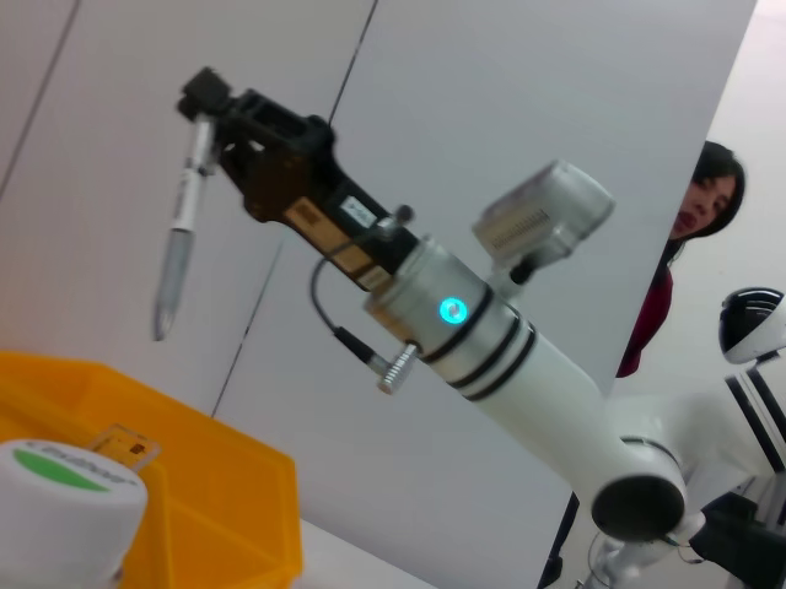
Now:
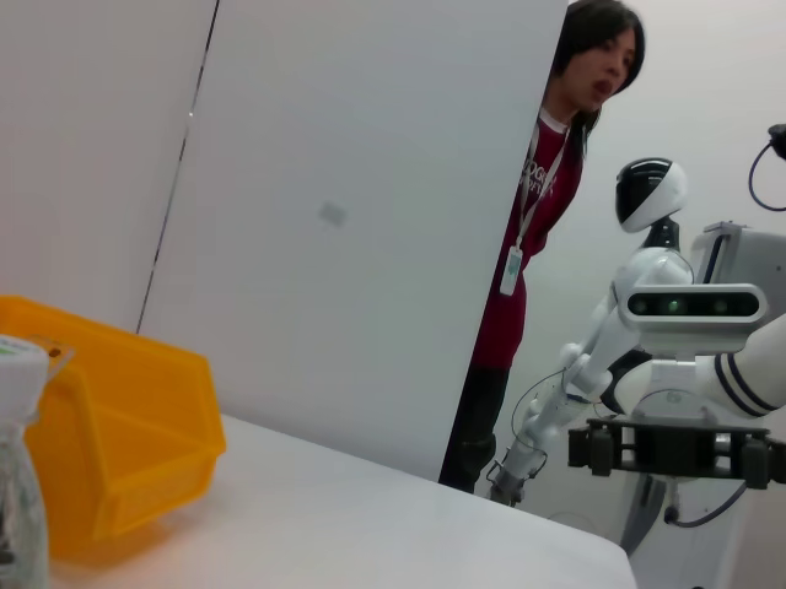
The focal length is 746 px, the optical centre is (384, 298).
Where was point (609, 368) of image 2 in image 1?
[703, 509]
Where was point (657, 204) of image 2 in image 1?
[765, 337]
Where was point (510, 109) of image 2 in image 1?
[641, 222]
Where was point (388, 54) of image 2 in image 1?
[513, 153]
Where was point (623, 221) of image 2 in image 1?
[726, 351]
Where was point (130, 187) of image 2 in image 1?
[233, 261]
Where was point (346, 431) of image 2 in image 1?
[423, 553]
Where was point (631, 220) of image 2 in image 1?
[736, 350]
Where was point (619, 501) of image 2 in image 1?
out of view
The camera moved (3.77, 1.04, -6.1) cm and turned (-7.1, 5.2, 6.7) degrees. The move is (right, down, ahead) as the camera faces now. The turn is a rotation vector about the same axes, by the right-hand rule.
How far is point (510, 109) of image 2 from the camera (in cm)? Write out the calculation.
In image 1: (641, 222)
Lens distortion: small
Corrected for the turn = (641, 222) rotated by (7.1, -5.2, -6.7) degrees = (556, 105)
Parallax in x = 556 − 510 = 46 px
Pixels from centre = 556 − 384 = 172 px
Depth = (focal length × move right − pixels from centre × move ahead) ÷ parallax = (746 × 3.77 − 172 × (-6.1)) ÷ 46 = (2812.42 − (-1049.2)) ÷ 46 = 3861.62 ÷ 46 = 83.9 cm
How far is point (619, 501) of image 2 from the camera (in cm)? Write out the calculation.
In image 1: out of view, so can't triangulate
Estimated depth ≈ 231.9 cm
